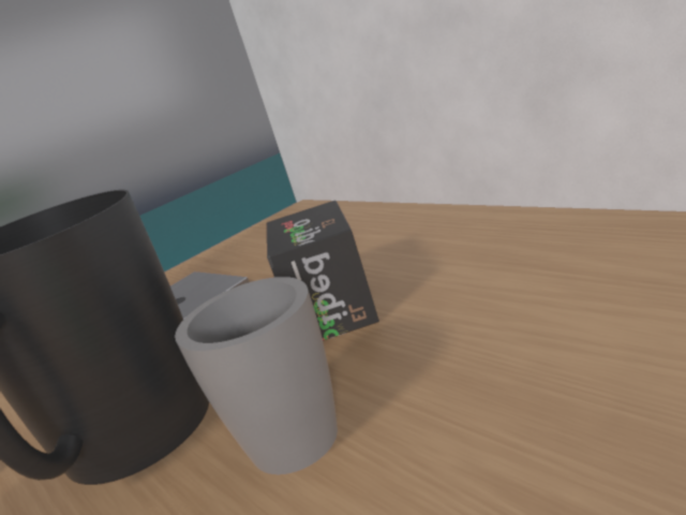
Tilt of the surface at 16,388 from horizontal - 88 deg
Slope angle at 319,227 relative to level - 0 deg
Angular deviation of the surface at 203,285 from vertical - 90 deg
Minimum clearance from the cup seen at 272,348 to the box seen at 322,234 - 1.9 inches
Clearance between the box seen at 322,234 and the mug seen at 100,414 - 1.9 inches
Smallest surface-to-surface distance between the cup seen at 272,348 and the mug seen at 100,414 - 1.0 inches
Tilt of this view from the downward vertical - 69 deg
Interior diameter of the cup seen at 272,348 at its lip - 1.7 inches
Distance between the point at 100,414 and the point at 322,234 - 5.2 inches
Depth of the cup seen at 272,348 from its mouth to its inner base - 2.4 inches
